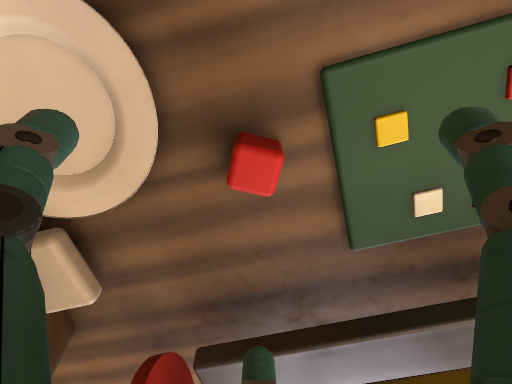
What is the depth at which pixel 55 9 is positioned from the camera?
0.657 feet

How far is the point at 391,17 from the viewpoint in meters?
0.214

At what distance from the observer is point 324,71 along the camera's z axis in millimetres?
222

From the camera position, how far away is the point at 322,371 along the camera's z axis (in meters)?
0.267

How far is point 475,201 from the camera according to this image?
99mm

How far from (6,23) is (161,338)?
329 millimetres

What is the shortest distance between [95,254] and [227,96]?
0.206 metres

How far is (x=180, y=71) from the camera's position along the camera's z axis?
0.231 m

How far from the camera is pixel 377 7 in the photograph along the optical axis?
0.212 metres

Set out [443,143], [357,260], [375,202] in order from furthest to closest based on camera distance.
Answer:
[357,260] → [375,202] → [443,143]

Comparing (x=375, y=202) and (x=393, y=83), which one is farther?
(x=375, y=202)

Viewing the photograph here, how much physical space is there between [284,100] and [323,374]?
0.234m

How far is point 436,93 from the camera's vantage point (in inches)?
8.94

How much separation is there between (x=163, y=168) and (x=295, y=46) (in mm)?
144

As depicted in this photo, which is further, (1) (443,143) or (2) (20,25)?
(2) (20,25)

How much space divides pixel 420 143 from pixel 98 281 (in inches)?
12.32

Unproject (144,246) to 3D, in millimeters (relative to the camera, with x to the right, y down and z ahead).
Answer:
(-109, 53, 303)

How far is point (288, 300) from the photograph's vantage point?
33.4 centimetres

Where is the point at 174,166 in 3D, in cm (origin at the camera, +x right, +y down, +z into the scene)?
(-7.0, -2.2, 26.5)

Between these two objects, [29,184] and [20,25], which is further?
[20,25]

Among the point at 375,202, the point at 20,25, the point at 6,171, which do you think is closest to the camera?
the point at 6,171

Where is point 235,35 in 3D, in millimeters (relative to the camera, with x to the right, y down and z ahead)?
(-15, -111, 220)

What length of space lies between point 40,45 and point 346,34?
21.7 centimetres
